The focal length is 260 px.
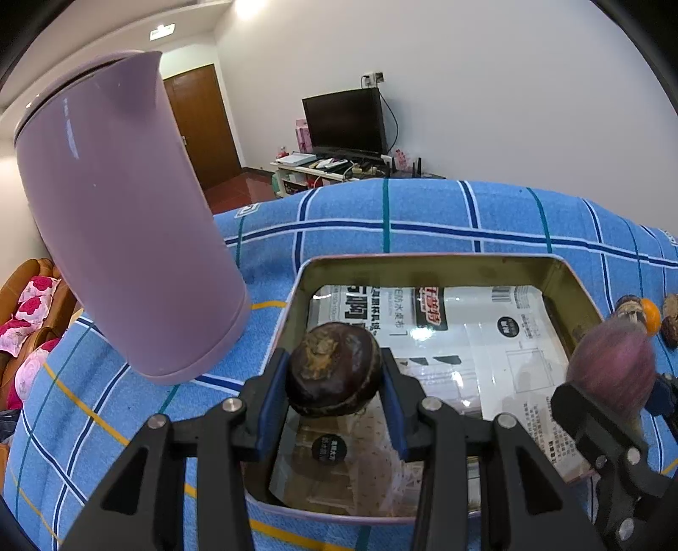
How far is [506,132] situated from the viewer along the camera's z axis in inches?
33.72

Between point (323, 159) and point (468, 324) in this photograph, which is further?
point (323, 159)

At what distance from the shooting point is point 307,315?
186mm

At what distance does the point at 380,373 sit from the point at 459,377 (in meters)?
0.076

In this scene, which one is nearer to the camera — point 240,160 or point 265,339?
point 265,339

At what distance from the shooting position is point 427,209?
20.9 centimetres

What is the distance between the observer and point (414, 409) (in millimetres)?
75

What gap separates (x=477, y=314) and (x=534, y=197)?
144 mm

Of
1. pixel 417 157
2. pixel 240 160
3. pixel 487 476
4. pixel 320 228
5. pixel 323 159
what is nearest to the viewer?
pixel 487 476

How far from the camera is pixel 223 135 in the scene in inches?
131.40

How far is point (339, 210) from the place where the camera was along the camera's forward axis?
0.227 m

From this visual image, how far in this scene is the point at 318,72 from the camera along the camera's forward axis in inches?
60.04

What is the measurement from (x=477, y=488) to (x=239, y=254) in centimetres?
28.4

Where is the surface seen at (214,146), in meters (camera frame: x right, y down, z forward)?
(-1.856, -2.275, 3.345)

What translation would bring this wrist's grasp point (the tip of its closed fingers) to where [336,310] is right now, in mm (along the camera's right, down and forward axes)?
(3, -20, 59)

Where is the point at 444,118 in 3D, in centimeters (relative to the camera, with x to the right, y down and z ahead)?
(61.1, -93.2, 107.9)

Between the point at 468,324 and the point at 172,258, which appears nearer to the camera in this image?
the point at 172,258

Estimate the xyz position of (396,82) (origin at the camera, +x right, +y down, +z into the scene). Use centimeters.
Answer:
(38.5, -123.9, 114.3)

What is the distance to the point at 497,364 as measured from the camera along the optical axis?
141 millimetres

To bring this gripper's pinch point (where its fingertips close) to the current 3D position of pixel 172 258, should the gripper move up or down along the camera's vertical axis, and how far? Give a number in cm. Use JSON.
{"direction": "up", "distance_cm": 5.5}

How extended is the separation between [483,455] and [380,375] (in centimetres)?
5.2

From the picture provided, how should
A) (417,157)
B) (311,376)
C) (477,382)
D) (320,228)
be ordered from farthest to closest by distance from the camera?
1. (417,157)
2. (320,228)
3. (477,382)
4. (311,376)

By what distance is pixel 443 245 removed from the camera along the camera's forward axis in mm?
198

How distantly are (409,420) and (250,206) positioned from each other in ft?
0.911

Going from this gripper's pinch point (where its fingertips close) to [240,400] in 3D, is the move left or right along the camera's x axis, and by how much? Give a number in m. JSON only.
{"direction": "left", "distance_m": 0.031}

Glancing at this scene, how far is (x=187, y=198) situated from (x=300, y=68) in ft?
7.825

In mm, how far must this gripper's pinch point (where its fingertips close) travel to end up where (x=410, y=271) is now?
87
